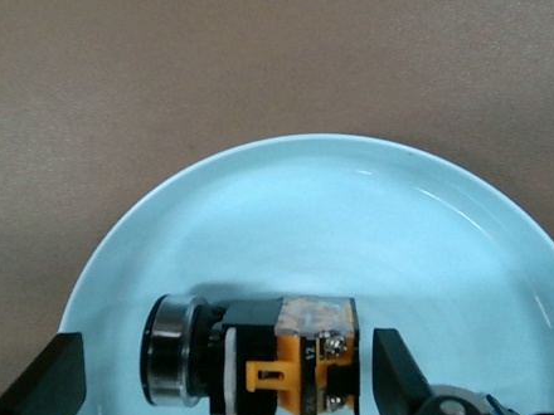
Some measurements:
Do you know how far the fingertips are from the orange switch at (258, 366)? roughly 2cm
